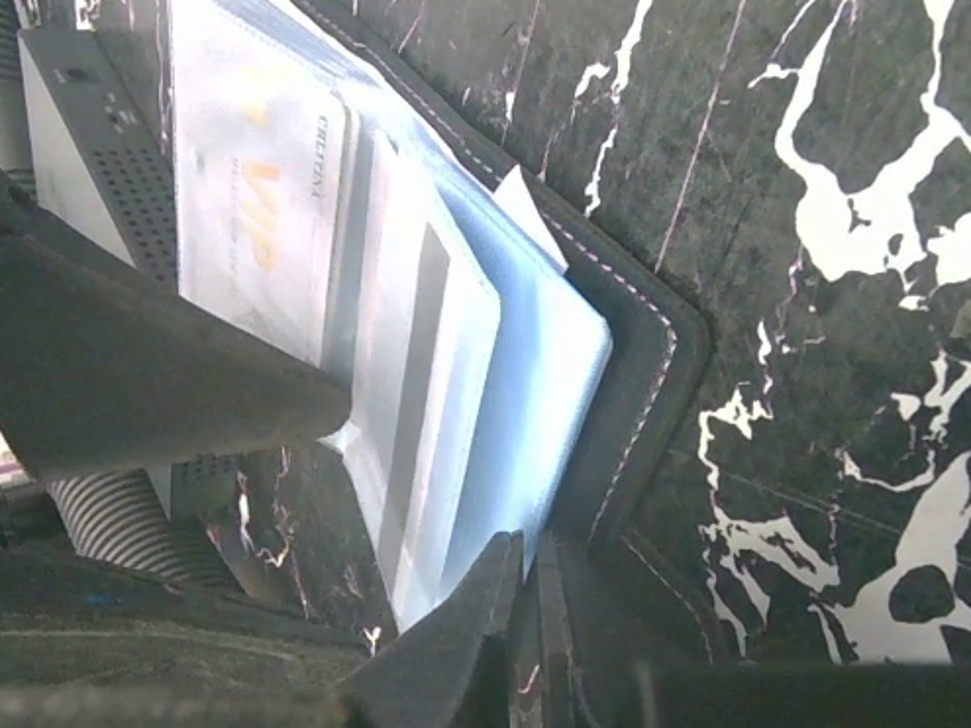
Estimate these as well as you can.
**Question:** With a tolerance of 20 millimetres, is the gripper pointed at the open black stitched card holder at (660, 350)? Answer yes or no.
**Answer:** No

